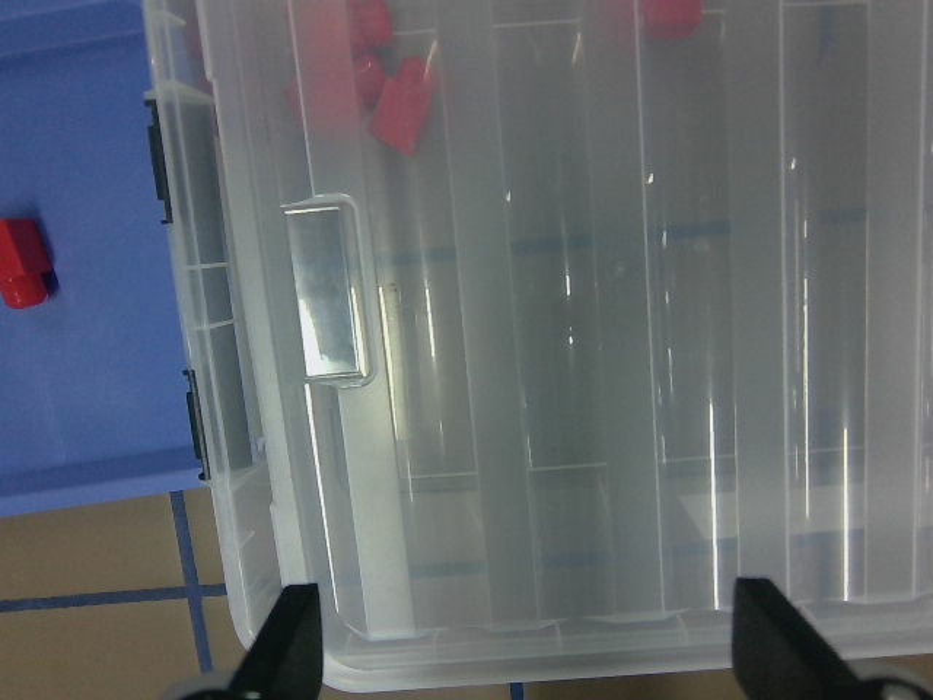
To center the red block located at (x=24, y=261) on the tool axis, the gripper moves 31.2 cm left and 8.5 cm up.
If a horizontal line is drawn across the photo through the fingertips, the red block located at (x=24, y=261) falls above it.
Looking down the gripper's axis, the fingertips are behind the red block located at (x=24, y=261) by 29.7 cm.
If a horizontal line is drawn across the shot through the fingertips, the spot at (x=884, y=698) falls below it.
